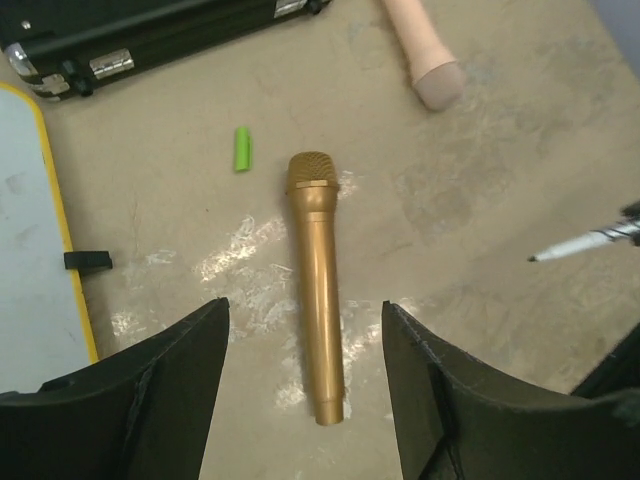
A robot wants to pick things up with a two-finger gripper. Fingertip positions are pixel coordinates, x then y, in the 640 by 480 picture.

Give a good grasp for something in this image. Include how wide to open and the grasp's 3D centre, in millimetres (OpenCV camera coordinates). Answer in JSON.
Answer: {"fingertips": [[286, 291], [344, 283]], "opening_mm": 55, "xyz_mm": [-10, 40, 355]}

